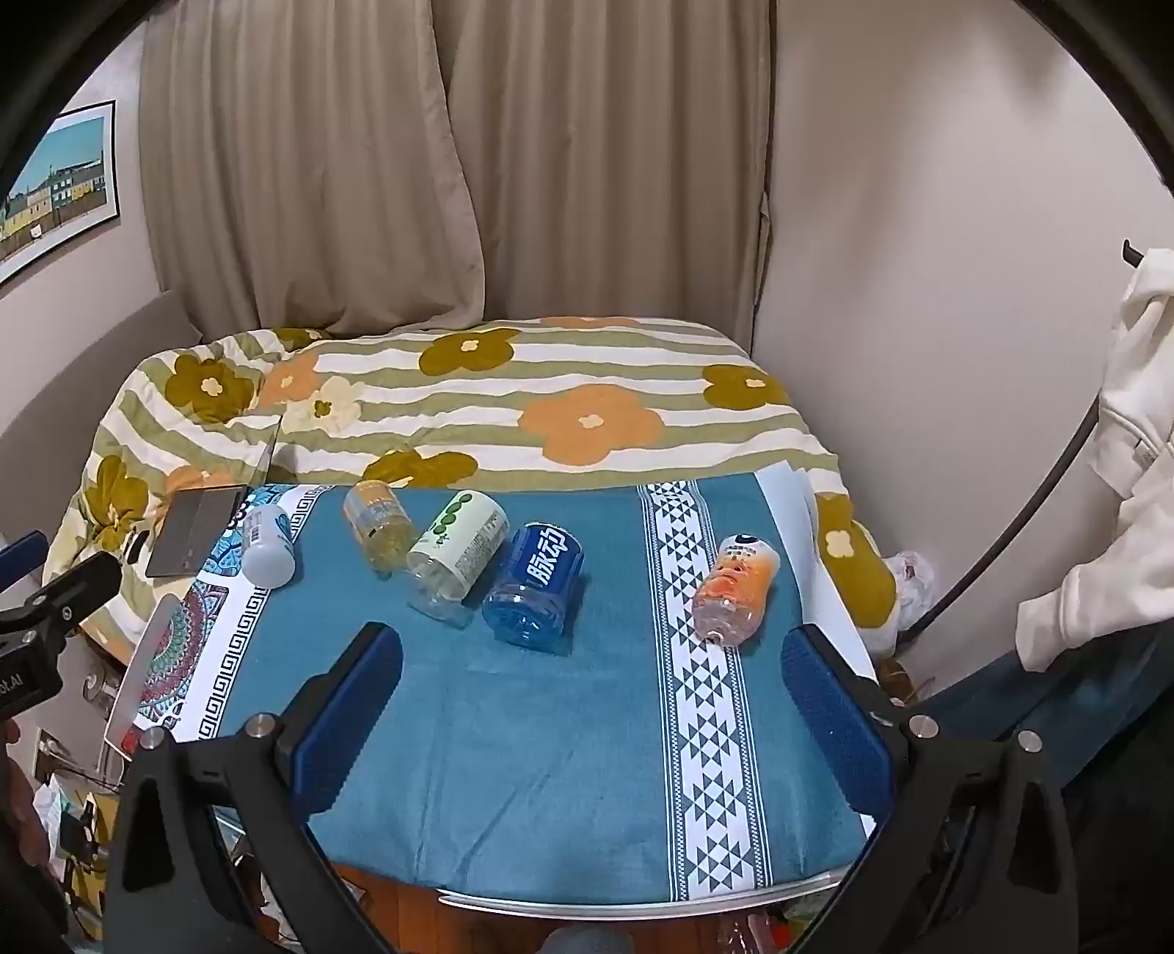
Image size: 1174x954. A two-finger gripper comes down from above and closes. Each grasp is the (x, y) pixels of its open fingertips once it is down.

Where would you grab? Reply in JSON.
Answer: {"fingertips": [[695, 575], [773, 608]]}

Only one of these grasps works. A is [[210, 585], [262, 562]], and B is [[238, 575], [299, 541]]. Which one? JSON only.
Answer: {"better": "B", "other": "finger_hits_object"}

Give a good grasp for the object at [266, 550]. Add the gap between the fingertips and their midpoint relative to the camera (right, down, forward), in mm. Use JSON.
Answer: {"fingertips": [[237, 571], [304, 540]], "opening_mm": 88, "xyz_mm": [-330, 58, 379]}

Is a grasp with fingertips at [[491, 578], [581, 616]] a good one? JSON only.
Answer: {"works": true}

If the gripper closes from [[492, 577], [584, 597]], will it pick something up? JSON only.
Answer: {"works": true}

